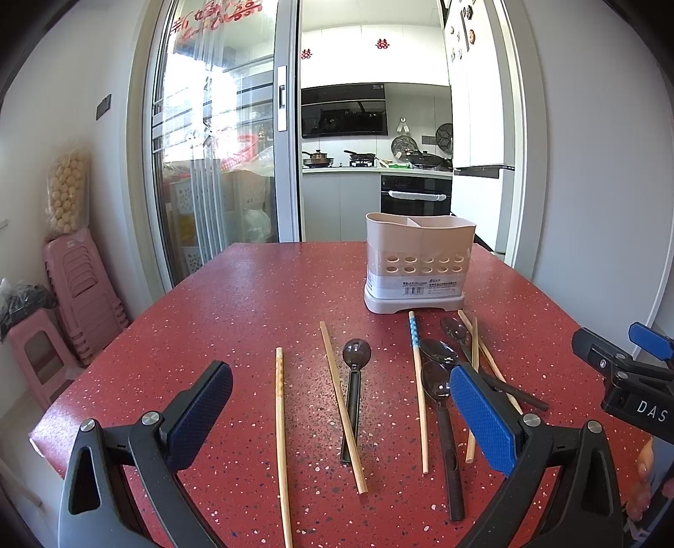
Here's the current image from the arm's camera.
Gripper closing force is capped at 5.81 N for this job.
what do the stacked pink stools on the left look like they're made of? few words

Pink molded plastic

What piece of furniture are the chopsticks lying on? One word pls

Table

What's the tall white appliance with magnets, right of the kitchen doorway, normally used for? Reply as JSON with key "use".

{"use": "keeping food cold"}

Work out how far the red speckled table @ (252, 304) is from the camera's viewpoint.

43.5 centimeters

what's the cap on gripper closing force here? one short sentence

The gripper closing force is capped at 5.81 N.

